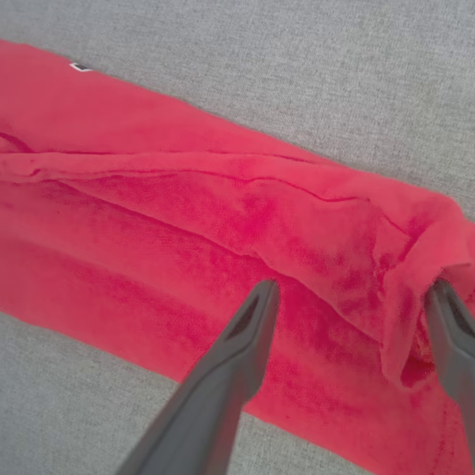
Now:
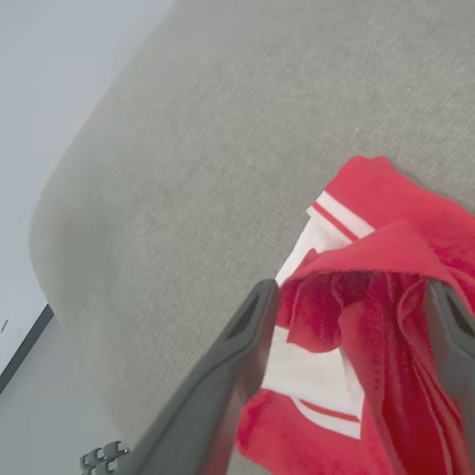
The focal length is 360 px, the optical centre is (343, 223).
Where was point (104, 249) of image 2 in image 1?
out of view
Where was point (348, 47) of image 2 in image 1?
out of view
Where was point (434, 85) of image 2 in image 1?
out of view
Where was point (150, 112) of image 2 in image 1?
out of view
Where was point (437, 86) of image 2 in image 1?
out of view
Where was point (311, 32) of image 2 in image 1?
out of view
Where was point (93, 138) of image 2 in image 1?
out of view
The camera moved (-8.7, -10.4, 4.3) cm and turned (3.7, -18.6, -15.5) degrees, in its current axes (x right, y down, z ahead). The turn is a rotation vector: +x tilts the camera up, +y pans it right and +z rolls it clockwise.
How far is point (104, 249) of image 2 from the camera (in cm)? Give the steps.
Match in image 1: out of view, so can't triangulate
Depth: about 31.7 cm
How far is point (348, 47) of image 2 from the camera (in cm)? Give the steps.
Match in image 1: out of view, so can't triangulate
Depth: about 27.2 cm
